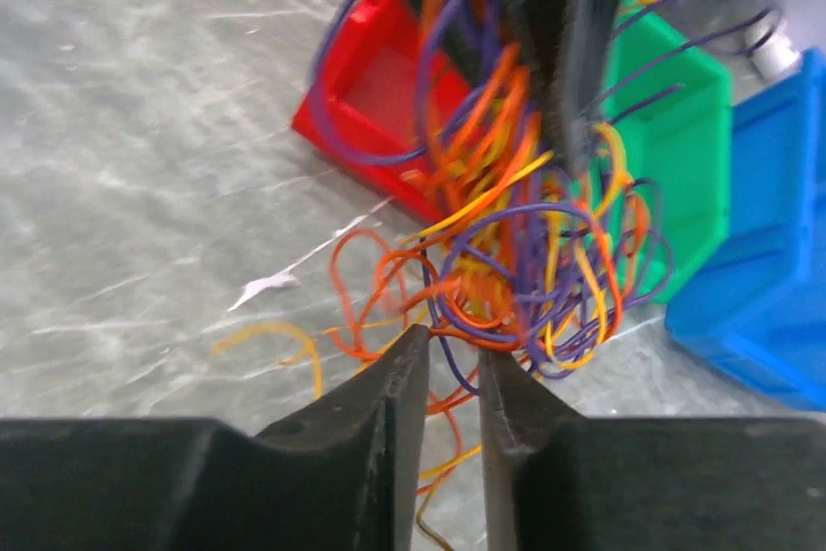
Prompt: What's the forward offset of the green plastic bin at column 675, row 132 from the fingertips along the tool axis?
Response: 26.1 cm

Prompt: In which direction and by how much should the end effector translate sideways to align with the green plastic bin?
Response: Right: 16.9 cm

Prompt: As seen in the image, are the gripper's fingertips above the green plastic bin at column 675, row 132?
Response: No

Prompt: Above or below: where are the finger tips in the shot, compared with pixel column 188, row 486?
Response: Above

